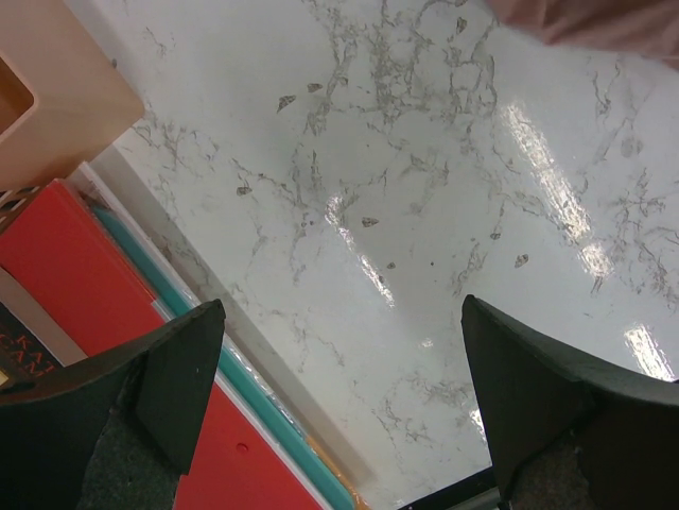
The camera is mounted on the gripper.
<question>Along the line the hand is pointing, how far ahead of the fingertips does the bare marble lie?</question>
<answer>13.3 cm</answer>
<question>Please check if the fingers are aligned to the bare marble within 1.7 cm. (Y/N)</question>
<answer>N</answer>
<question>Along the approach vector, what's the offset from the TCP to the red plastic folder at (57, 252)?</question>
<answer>8.0 cm</answer>
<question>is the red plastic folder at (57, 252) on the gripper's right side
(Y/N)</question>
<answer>N</answer>
